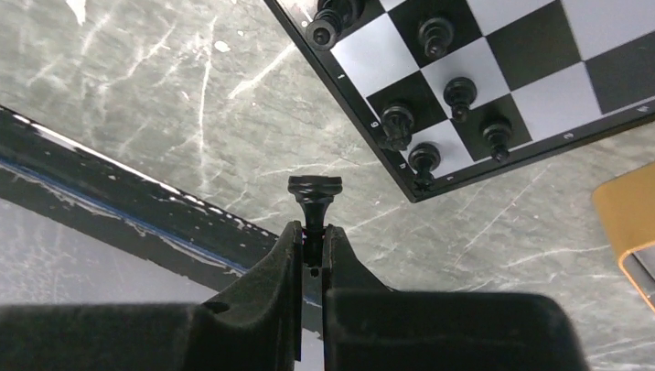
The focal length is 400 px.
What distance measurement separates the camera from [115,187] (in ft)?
1.081

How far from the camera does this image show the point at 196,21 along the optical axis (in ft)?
0.715

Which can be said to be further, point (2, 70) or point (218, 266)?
point (218, 266)

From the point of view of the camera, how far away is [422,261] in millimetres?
307

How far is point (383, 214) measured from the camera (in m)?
0.283

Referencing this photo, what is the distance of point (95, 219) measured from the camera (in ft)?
1.171

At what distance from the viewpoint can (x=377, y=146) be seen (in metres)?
0.225

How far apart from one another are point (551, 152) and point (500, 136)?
0.032 metres

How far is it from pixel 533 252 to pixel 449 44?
17.2cm

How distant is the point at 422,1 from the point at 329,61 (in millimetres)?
52

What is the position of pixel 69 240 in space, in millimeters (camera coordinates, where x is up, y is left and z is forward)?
(-54, 256, 397)

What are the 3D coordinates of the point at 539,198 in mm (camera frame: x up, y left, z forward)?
(-8, -132, 243)

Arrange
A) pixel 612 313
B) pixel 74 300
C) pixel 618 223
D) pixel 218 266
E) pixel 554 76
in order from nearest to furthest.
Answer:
pixel 554 76
pixel 618 223
pixel 612 313
pixel 218 266
pixel 74 300

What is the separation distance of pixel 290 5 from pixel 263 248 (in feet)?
0.697

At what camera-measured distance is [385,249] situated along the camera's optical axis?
12.08 inches

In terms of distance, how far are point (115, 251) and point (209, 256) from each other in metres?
0.106

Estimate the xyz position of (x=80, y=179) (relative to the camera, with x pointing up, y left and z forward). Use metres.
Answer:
(0.005, 0.206, 0.333)

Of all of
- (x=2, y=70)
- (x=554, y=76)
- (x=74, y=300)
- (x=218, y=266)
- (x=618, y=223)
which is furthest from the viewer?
(x=74, y=300)

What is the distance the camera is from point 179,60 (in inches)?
9.30

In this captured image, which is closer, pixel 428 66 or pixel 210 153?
pixel 428 66

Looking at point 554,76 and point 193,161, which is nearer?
point 554,76

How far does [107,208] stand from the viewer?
1.137 ft

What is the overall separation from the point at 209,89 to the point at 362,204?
127 mm
